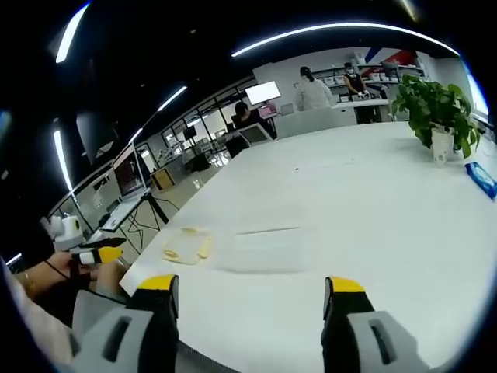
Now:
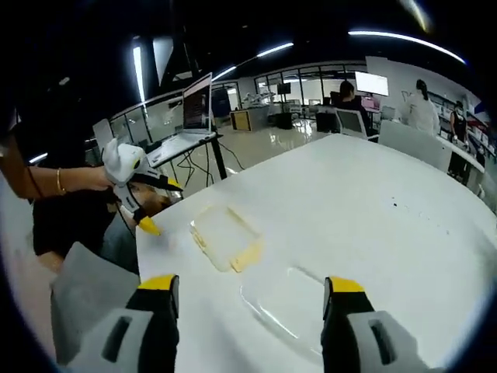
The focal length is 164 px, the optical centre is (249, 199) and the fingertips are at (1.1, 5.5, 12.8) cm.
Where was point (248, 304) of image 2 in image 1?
[223, 269]
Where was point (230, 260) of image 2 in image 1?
[197, 253]
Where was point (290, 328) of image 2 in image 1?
[262, 264]
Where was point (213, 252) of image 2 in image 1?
[185, 257]
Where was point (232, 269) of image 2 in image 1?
[201, 258]
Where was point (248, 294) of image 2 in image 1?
[220, 264]
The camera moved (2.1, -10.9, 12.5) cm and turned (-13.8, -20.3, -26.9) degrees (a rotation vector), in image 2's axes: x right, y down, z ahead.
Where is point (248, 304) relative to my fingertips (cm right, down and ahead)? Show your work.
In image 1: (223, 269)
Lens distortion: too large to triangulate
Depth by eye ≈ 21.5 cm
Right of the camera ≈ -0.1 cm
Down from the camera ≈ 16.2 cm
Offset = (right, down, depth) − fingertips = (-0.1, 16.2, 21.5) − (1.1, 5.5, 12.8) = (-1.2, 10.7, 8.7) cm
Would the fingertips close on that exact spot? no
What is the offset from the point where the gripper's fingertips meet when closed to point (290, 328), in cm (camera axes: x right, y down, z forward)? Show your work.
In image 1: (262, 264)
Lens distortion: too large to triangulate
Depth by eye ≈ 17.1 cm
Right of the camera ≈ 5.7 cm
Down from the camera ≈ 18.0 cm
Offset = (right, down, depth) − fingertips = (5.7, 18.0, 17.1) − (1.1, 5.5, 12.8) = (4.6, 12.5, 4.3) cm
Would the fingertips close on that exact spot? no
